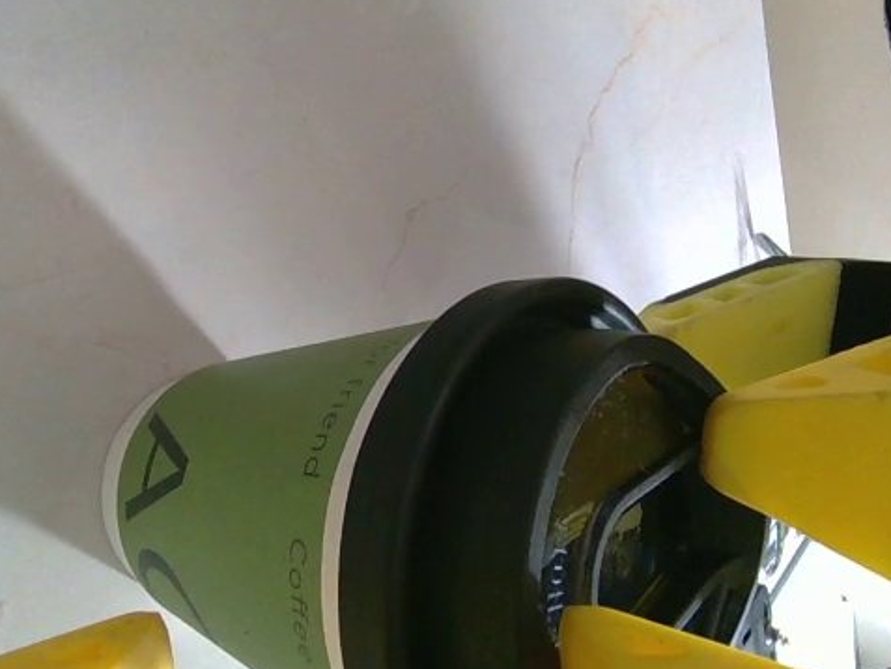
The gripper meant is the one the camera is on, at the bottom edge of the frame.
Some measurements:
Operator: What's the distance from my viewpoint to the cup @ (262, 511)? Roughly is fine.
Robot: 0.11 m
